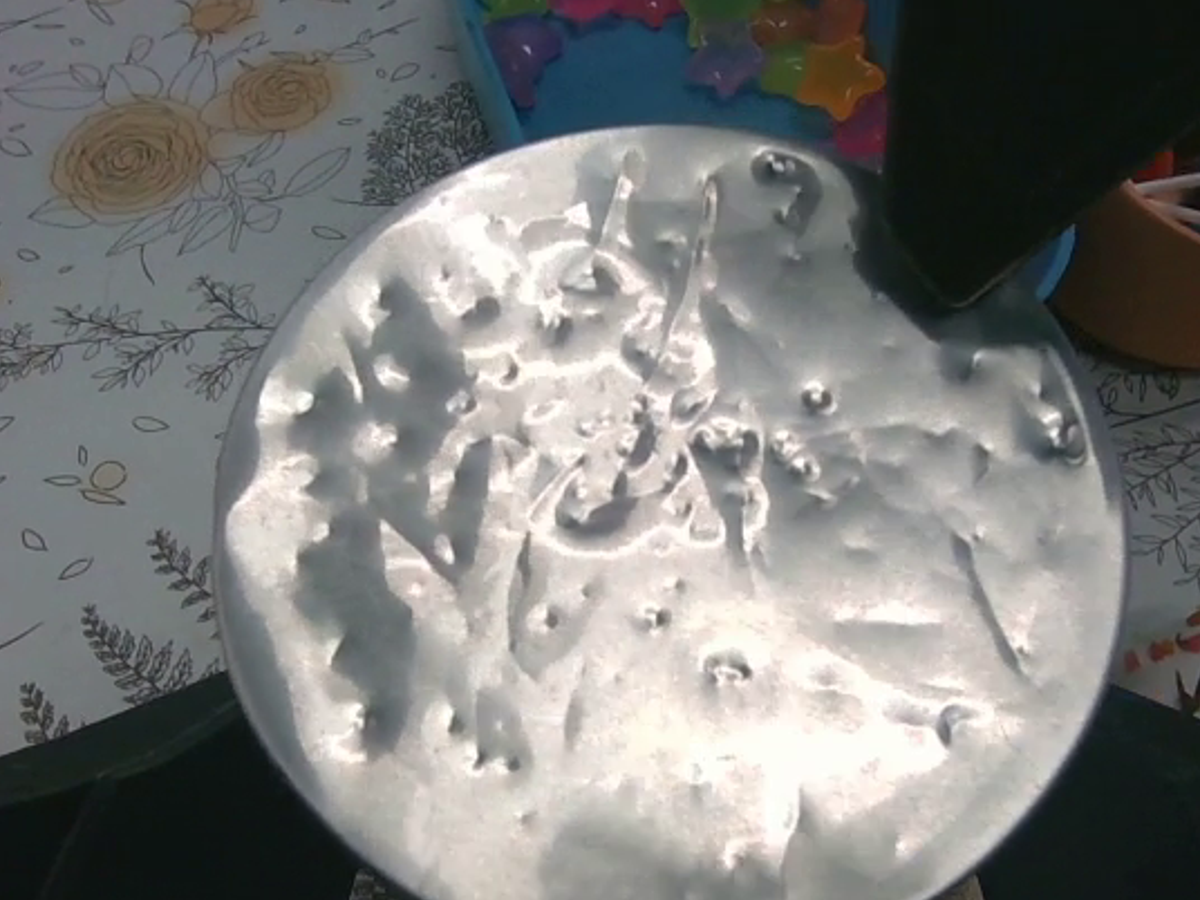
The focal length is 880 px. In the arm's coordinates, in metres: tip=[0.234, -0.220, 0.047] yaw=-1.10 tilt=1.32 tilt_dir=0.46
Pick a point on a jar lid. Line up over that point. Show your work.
Jar lid: pixel (672, 578)
Spot straight below the gripper: (664, 624)
Gap right in the picture ≈ -0.002 m
Gap up in the picture ≈ -0.020 m (measured in the arm's xy plane; from this camera angle, the point appears above the landing spot)
Picture right, in the arm's axes = (cos(yaw), sin(yaw)) = (cos(-1.10), sin(-1.10)) = (0.454, -0.891)
Picture up, in the arm's axes = (-sin(yaw), cos(yaw)) = (0.891, 0.454)
Move = gap right × picture right + gap up × picture up = -0.002 × (0.454, -0.891) + (-0.020) × (0.891, 0.454) = (-0.019, -0.007) m
Goal = tip + move = (0.234, -0.220) + (-0.019, -0.007) = (0.215, -0.227) m
Distance to move = √((-0.019)² + (-0.007)²) = 0.02025 m
Lined up before the move (within 0.02 m)? 0.02025 ≥ 0.02, so no
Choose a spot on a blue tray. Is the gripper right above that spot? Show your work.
Blue tray: pixel (578, 95)
Spot straight below the gripper: (664, 624)
Gap right in the picture ≈ -0.023 m
Gap up in the picture ≈ 0.151 m
Picture right, in the arm's axes = (cos(yaw), sin(yaw)) = (cos(-1.10), sin(-1.10)) = (0.454, -0.891)
Picture up, in the arm's axes = (-sin(yaw), cos(yaw)) = (0.891, 0.454)
Move = gap right × picture right + gap up × picture up = -0.023 × (0.454, -0.891) + 0.151 × (0.891, 0.454) = (0.124, 0.089) m
Goal = tip + move = (0.234, -0.220) + (0.124, 0.089) = (0.358, -0.131) m
Distance to move = √(0.124² + 0.089²) = 0.153 m
Lined up (within 0.02 m)? 0.153 ≥ 0.02, so no
